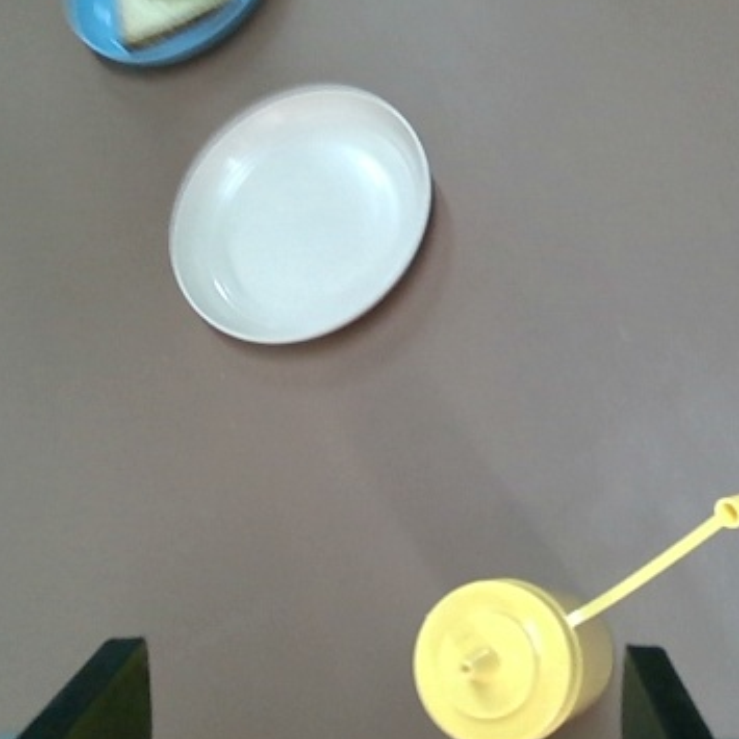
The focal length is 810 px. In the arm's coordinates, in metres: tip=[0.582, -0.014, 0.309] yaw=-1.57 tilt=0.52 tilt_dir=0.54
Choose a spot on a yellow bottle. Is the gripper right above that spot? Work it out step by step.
Yellow bottle: pixel (506, 665)
Spot straight below the gripper: (524, 651)
Offset right in the picture ≈ -0.007 m
Offset up in the picture ≈ -0.005 m
Picture right, in the arm's axes = (cos(yaw), sin(yaw)) = (cos(-1.57), sin(-1.57)) = (0.001, -1.000)
Picture up, in the arm's axes = (-sin(yaw), cos(yaw)) = (1.000, 0.001)
Move = offset right × picture right + offset up × picture up = -0.007 × (0.001, -1.000) + (-0.005) × (1.000, 0.001) = (-0.005, 0.007) m
Target = tip + move = (0.582, -0.014) + (-0.005, 0.007) = (0.577, -0.007) m
Distance to move = √((-0.005)² + 0.007²) = 0.009 m
Lined up (within 0.02 m)? 0.009 < 0.02, so yes
